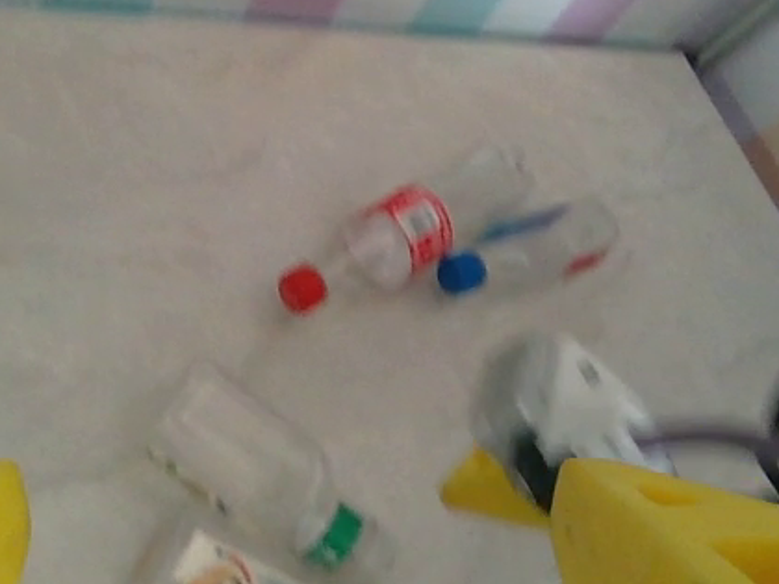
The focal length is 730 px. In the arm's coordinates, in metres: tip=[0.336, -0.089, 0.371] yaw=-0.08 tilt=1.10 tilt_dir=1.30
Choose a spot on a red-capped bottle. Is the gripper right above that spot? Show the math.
Red-capped bottle: at (392, 236)
Where the gripper would land: below the image
Offset right in the image ≈ 0.174 m
Offset up in the image ≈ 0.252 m
Image right, in the arm's axes = (cos(yaw), sin(yaw)) = (cos(-0.08), sin(-0.08)) = (0.997, -0.080)
Image up, in the arm's axes = (-sin(yaw), cos(yaw)) = (0.080, 0.997)
Move = offset right × image right + offset up × image up = 0.174 × (0.997, -0.080) + 0.252 × (0.080, 0.997) = (0.194, 0.237) m
New position = tip + move = (0.336, -0.089) + (0.194, 0.237) = (0.530, 0.148) m
Length of the move = √(0.194² + 0.237²) = 0.306 m
Lined up (within 0.02 m)? 0.306 ≥ 0.02, so no
